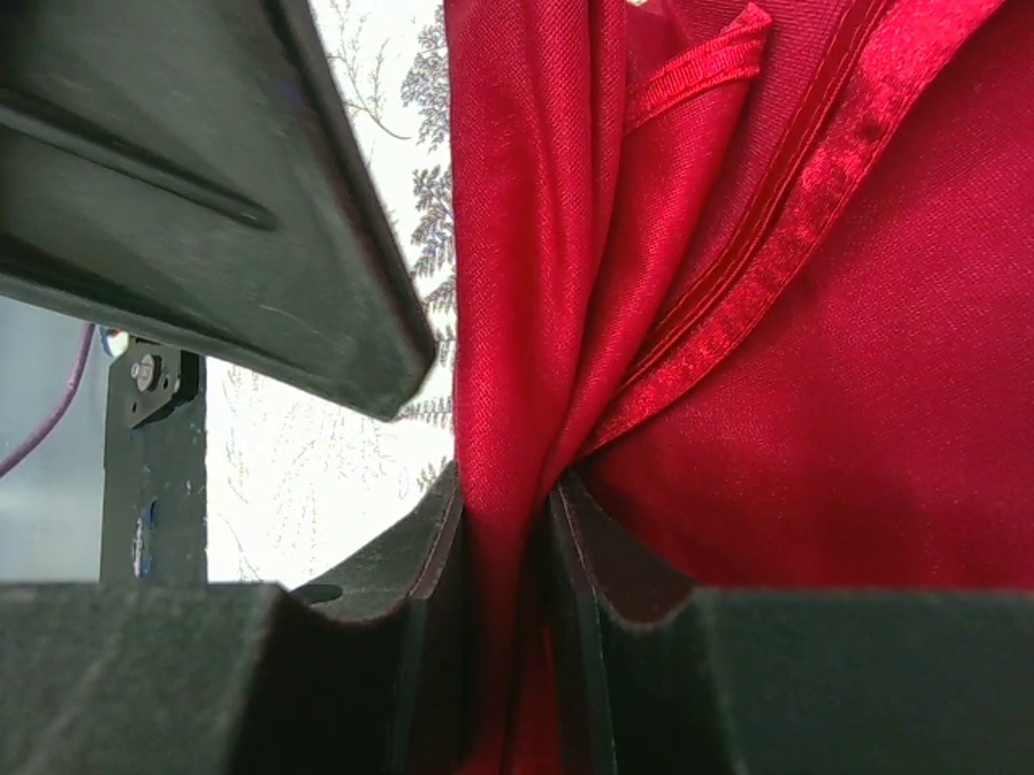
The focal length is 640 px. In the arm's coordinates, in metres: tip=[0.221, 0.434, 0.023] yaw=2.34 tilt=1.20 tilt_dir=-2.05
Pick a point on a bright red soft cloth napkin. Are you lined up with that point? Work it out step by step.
Bright red soft cloth napkin: at (745, 233)
Spot straight below the gripper: (539, 479)
Gap right in the image ≈ 0.058 m
Gap up in the image ≈ 0.045 m
Image right, in the arm's axes = (cos(yaw), sin(yaw)) = (cos(2.34), sin(2.34)) = (-0.696, 0.718)
Image up, in the arm's axes = (-sin(yaw), cos(yaw)) = (-0.718, -0.696)
Move = gap right × image right + gap up × image up = 0.058 × (-0.696, 0.718) + 0.045 × (-0.718, -0.696) = (-0.073, 0.010) m
Target = tip + move = (0.221, 0.434) + (-0.073, 0.010) = (0.148, 0.444) m
Distance to move = √((-0.073)² + 0.010²) = 0.074 m
Lined up (within 0.02 m)? 0.074 ≥ 0.02, so no
